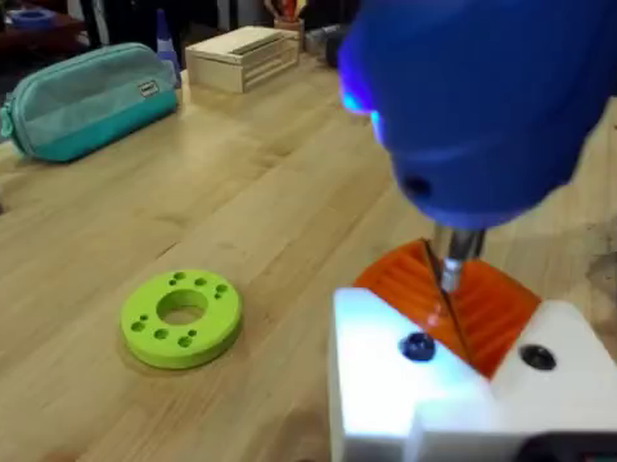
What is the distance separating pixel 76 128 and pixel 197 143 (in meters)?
0.14

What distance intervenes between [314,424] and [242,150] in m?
0.39

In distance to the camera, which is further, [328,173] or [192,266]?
[328,173]

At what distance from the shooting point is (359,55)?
0.266 ft

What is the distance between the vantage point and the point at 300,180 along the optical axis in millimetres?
554

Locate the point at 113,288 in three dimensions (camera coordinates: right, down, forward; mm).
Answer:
(-166, 49, 399)

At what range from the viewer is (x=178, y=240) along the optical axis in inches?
17.85

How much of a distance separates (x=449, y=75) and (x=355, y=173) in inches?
19.81

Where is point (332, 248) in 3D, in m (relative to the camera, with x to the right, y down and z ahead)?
(0.023, 0.017, 0.455)

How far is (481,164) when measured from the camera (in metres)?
0.08

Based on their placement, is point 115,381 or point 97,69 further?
point 97,69

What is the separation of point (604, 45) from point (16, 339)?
0.40m

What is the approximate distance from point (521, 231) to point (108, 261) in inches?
16.20

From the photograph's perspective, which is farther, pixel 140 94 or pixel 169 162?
pixel 140 94

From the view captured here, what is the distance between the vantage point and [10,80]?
1.59 metres

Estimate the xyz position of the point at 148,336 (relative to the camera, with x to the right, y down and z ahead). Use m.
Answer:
(-0.114, 0.076, 0.334)

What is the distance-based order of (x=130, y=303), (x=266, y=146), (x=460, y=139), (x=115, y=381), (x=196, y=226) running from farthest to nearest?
(x=266, y=146)
(x=196, y=226)
(x=130, y=303)
(x=115, y=381)
(x=460, y=139)

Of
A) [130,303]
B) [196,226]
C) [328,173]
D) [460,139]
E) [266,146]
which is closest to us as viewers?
[460,139]

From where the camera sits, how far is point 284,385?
330 mm

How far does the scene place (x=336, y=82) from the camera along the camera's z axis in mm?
821

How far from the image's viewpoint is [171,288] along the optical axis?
14.69 inches

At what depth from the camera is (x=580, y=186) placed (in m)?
0.57

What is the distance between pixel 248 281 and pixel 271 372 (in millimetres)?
97
